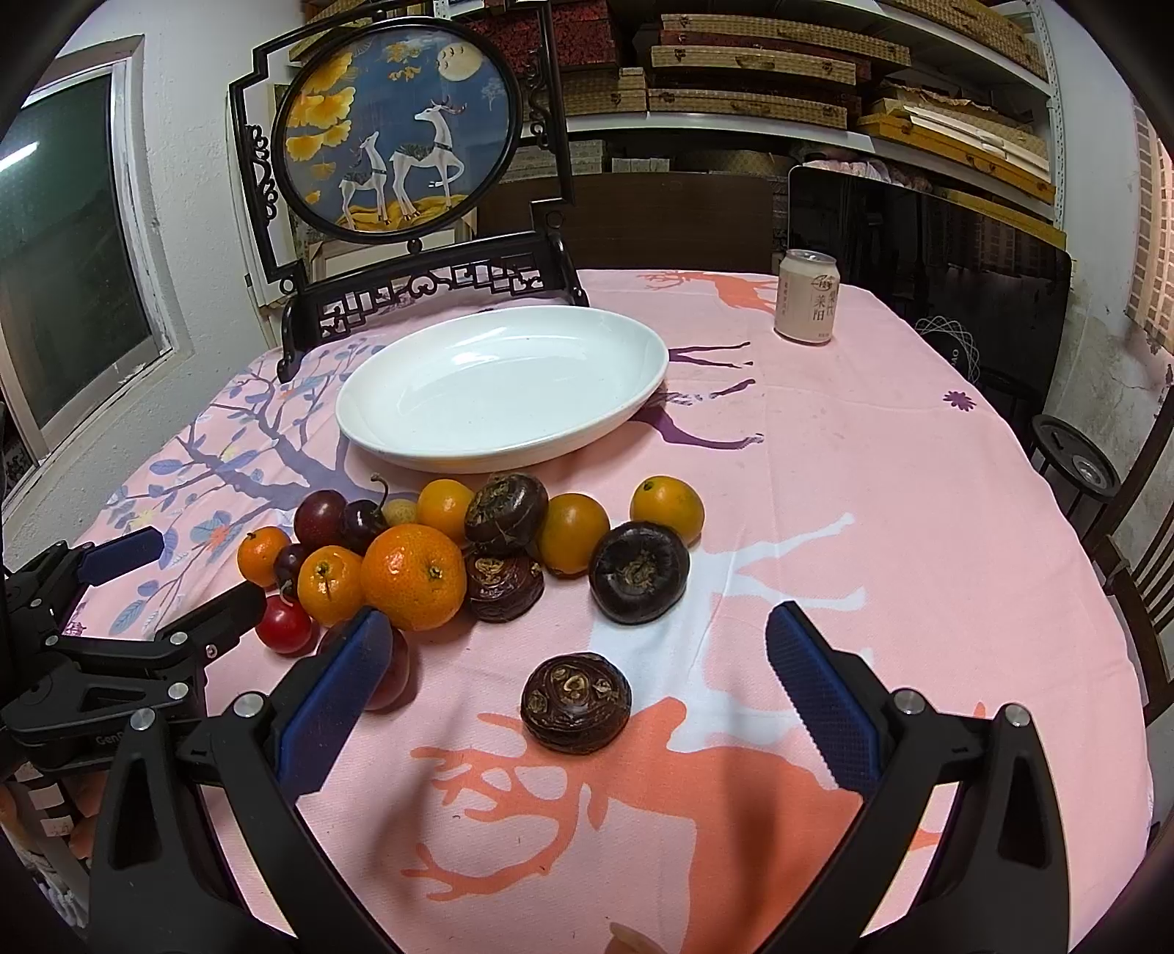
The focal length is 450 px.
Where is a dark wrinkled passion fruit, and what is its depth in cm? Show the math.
Pixel: (503, 584)
Opposite edges: (504, 557), (504, 621)
Apparent span = 621 − 557 = 64 px
Real span ≈ 2.9 cm
Distance from the camera = focal length × real span / apparent span = 450 × 2.9 / 64 = 20.4 cm
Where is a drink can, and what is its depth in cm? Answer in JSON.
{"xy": [808, 276], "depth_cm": 36.3}
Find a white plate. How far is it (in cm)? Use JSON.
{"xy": [507, 389], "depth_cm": 35.5}
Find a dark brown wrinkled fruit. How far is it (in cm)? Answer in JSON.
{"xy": [577, 700], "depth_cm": 14.6}
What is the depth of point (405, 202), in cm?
43.9
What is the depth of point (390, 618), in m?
0.163
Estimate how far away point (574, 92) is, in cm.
85.9
